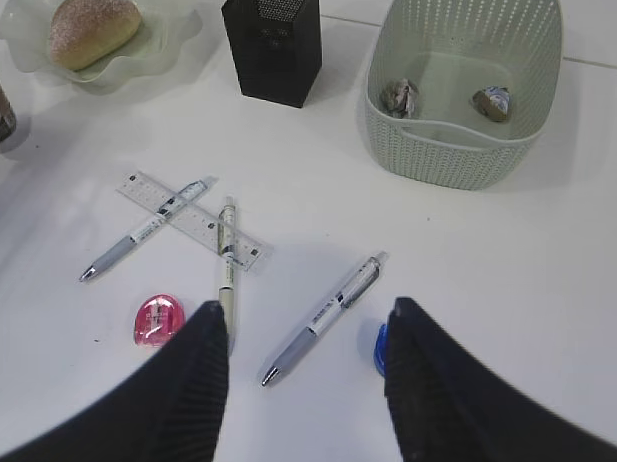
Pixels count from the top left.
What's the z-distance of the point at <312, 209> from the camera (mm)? ~464 mm
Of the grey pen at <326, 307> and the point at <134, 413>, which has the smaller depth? the point at <134, 413>
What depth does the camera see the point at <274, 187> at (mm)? ~479 mm
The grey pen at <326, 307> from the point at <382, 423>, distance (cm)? ~9.6 cm
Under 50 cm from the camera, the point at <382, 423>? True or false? true
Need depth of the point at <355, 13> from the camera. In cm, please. ~59.6 cm
